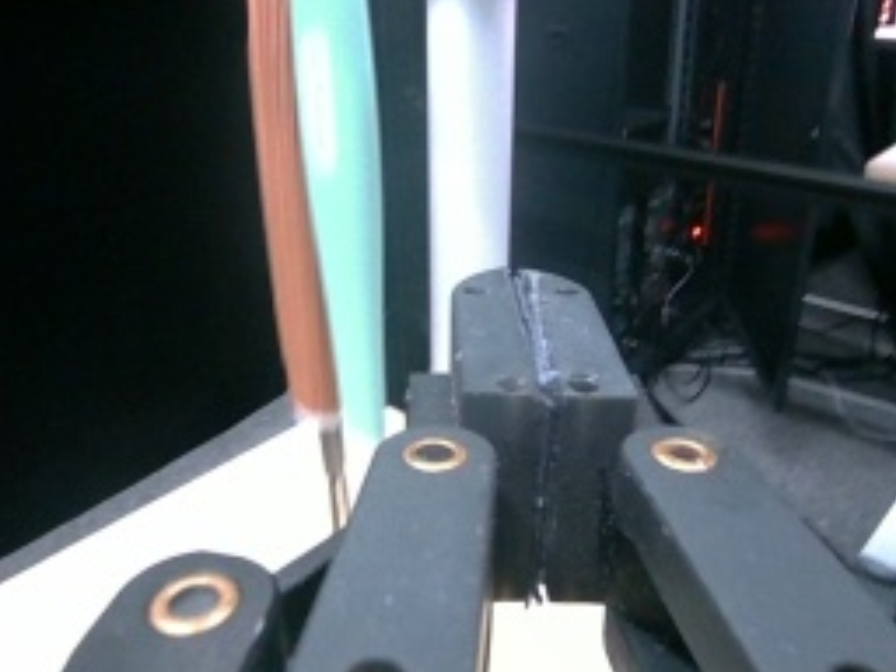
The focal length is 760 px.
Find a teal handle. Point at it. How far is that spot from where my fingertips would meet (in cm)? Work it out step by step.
Where the fingertips would meet: at (506, 345), depth ≈ 11.2 cm
Teal handle: at (330, 57), depth ≈ 13.0 cm
Ahead = object depth - fingertip depth = 13.0 - 11.2 = 1.8 cm
Right of the fingertips ≈ -2.9 cm
Down from the fingertips ≈ -4.8 cm
Distance = √(ahead² + right² + down²) = √(1.8² + (-2.9)² + (-4.8)²) = 5.9 cm
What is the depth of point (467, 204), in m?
0.174
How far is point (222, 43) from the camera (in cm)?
131.7
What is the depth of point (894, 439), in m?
1.683
